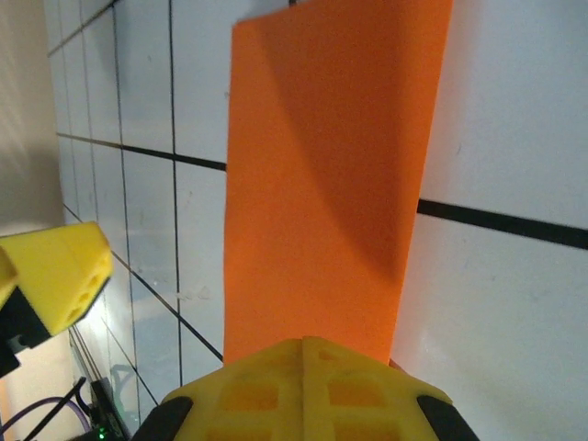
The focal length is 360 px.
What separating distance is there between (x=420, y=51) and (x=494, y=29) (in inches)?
0.66

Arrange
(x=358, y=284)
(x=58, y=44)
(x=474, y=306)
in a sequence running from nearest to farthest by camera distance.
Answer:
1. (x=474, y=306)
2. (x=358, y=284)
3. (x=58, y=44)

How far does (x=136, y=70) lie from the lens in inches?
9.27

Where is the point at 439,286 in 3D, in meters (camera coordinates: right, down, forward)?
(0.037, 0.016, 0.091)

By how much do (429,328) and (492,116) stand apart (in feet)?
0.18

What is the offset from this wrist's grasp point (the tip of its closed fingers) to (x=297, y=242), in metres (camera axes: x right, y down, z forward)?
(-0.001, -0.028, 0.038)

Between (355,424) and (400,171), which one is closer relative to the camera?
(355,424)

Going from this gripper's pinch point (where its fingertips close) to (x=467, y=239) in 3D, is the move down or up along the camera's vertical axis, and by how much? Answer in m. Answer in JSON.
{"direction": "up", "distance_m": 0.031}

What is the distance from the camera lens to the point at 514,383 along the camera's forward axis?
3.17 inches

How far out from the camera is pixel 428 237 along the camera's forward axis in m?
0.09

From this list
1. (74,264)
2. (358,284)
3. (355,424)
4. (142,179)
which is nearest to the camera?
(355,424)

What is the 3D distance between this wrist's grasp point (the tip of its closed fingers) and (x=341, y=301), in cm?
2.9

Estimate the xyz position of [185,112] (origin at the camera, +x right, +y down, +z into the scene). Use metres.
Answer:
(-0.057, -0.058, 0.188)

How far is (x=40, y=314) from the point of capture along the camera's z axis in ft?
0.59

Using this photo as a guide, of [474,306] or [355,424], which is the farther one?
[474,306]

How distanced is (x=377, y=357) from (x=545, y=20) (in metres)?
0.09

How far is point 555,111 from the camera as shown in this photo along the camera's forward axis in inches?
2.70

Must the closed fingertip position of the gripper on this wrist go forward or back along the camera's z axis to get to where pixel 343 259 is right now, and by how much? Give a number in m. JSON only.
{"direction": "forward", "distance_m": 0.021}

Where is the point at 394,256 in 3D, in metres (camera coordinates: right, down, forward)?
(0.028, 0.009, 0.099)

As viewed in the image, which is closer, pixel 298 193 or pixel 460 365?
pixel 460 365

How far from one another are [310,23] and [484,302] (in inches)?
3.74

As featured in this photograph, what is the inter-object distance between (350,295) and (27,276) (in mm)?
163

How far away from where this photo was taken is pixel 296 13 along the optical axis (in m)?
0.12

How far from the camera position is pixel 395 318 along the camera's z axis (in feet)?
0.33

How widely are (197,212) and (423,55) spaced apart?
13.7 cm

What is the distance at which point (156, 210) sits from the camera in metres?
0.24

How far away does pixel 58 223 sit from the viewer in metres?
0.60
